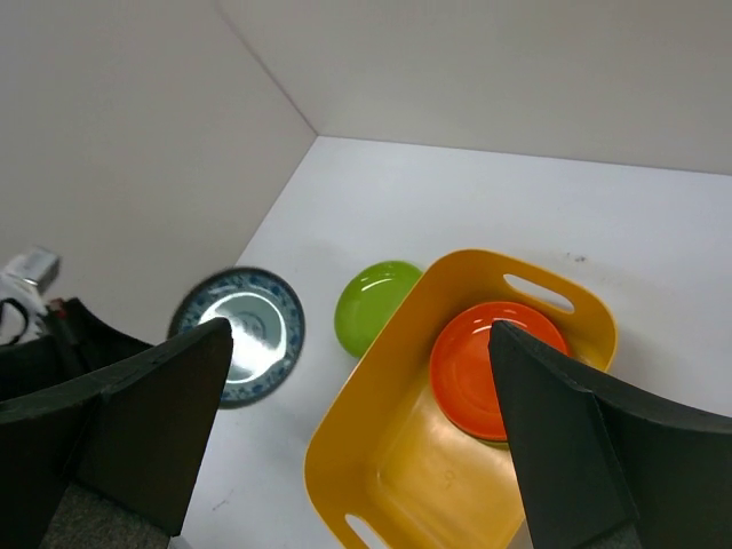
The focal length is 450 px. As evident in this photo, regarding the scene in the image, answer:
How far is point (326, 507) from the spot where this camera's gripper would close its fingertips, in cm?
35.7

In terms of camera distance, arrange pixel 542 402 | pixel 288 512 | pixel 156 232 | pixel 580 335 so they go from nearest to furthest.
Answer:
pixel 542 402 → pixel 580 335 → pixel 288 512 → pixel 156 232

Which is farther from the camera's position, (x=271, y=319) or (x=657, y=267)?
(x=657, y=267)

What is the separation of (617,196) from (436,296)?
0.872 feet

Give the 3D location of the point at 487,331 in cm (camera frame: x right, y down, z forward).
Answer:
(12.9, 6.9, 51.7)

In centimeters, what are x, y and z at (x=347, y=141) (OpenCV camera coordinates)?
(-5.6, -25.2, 87.1)

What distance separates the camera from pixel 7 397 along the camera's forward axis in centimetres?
36.0

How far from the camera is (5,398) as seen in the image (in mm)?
359

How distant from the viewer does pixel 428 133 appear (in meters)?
0.729

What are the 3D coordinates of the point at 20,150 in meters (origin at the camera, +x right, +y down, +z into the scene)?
(-0.460, -0.156, 0.573)

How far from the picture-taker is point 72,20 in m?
0.584

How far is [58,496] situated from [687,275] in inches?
22.07

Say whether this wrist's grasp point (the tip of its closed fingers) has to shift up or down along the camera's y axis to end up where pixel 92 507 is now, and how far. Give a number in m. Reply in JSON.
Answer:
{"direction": "down", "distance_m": 0.022}

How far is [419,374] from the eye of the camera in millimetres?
539

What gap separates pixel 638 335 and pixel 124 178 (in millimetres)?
721

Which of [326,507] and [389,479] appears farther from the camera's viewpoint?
[389,479]

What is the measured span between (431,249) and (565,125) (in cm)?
23.8

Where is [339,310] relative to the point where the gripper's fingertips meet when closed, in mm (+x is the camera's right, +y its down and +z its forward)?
(-48, 39, 512)

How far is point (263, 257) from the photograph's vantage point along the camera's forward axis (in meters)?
0.817

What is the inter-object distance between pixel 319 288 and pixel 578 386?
642 millimetres

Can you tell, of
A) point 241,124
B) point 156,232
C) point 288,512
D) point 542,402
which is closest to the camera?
point 542,402

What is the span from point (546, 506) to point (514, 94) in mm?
557

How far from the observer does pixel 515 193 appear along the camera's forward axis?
63.0cm

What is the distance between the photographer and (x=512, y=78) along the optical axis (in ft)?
1.785

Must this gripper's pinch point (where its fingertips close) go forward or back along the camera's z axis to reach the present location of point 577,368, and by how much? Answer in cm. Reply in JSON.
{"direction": "back", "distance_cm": 5.1}

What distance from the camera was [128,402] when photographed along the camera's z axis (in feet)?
0.292
